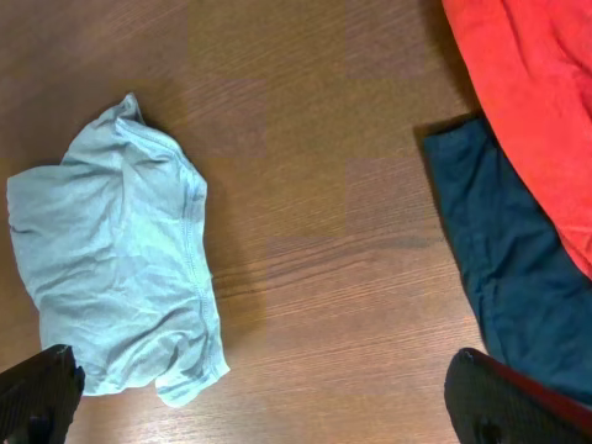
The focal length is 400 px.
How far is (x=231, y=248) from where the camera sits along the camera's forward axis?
1.240 feet

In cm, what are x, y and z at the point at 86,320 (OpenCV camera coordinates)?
(-21.1, 9.9, 38.6)

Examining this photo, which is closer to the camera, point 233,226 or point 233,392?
point 233,226

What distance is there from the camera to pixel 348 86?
33.6 cm

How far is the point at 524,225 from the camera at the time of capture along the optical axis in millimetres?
312

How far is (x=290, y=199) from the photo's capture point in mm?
359

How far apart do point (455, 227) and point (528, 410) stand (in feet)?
0.889

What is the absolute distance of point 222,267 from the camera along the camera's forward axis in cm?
38.2

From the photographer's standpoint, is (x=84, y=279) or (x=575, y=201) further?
(x=84, y=279)

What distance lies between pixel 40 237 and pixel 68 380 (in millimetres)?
369

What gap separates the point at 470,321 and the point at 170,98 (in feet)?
1.085

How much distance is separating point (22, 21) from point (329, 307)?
428 millimetres

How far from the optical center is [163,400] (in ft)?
1.261

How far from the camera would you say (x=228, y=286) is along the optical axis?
0.384 meters

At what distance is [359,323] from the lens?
0.363 meters

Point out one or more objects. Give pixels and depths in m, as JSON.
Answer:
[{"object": "navy garment", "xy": [524, 284], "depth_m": 0.318}, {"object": "orange-red garment", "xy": [563, 123], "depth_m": 0.284}]

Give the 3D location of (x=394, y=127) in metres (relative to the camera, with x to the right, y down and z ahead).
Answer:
(0.079, -0.077, 0.333)

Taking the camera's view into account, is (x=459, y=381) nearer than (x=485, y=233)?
Yes
